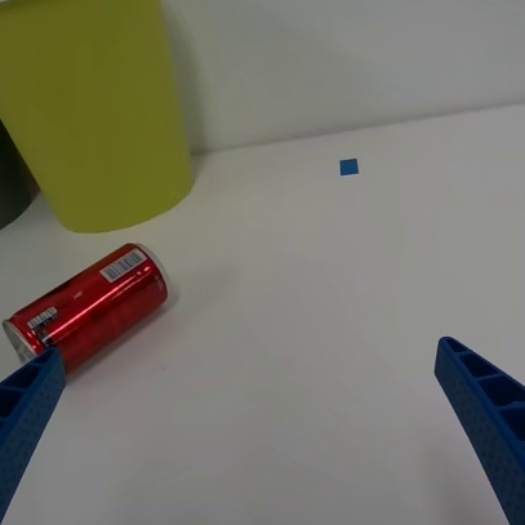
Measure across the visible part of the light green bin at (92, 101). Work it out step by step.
True span ≈ 16.6 cm
Opposite edges: (7, 128), (176, 87)
Apparent span = √((176 − 7)² + (128 − 87)²) = 174 px
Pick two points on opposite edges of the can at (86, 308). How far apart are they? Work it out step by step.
True span ≈ 5.1 cm
Opposite edges: (69, 280), (109, 345)
Apparent span = √((109 − 69)² + (345 − 280)²) = 76 px
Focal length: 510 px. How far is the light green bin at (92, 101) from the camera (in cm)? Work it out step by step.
Depth = focal length × true span ÷ apparent span = 510 × 16.6 ÷ 174 = 48.7 cm
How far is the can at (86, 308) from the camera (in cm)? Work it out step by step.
Depth = focal length × true span ÷ apparent span = 510 × 5.1 ÷ 76 = 34.2 cm
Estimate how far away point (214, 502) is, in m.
0.239
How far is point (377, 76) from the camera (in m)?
0.594
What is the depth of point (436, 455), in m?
0.238
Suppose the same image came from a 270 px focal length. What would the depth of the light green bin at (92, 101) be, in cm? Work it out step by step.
Depth = focal length × true span ÷ apparent span = 270 × 16.6 ÷ 174 = 25.8 cm
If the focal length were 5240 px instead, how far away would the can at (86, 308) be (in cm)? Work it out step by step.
Depth = focal length × true span ÷ apparent span = 5240 × 5.1 ÷ 76 = 351.6 cm
